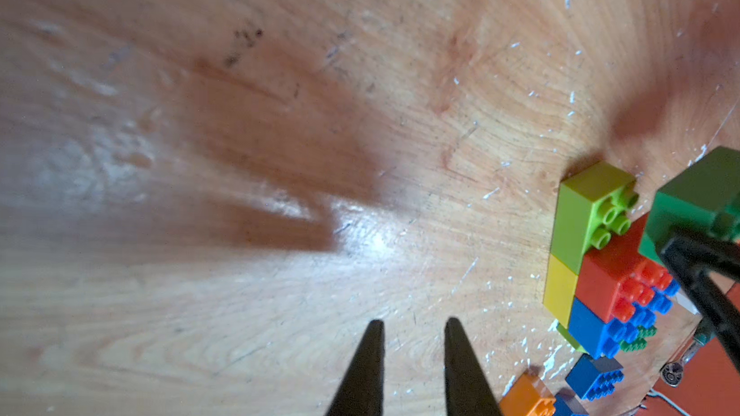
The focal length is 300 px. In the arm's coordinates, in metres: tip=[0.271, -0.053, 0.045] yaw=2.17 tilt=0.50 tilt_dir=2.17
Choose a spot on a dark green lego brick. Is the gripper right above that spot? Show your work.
Dark green lego brick: at (710, 192)
Where the gripper would land: (376, 268)
Error right in the picture ~ 0.136 m
Error up in the picture ~ 0.018 m
Picture right, in the arm's axes = (cos(yaw), sin(yaw)) = (cos(2.17), sin(2.17)) = (-0.564, 0.826)
Picture up, in the arm's axes = (-sin(yaw), cos(yaw)) = (-0.826, -0.564)
Move = error right * picture right + error up * picture up = 0.136 * (-0.564, 0.826) + 0.018 * (-0.826, -0.564) = (-0.092, 0.102) m
Target = tip + move = (0.271, -0.053) + (-0.092, 0.102) = (0.179, 0.049) m
Length of the move = sqrt((-0.092)**2 + 0.102**2) = 0.137 m
Lined up (within 0.02 m)? 0.137 >= 0.02, so no
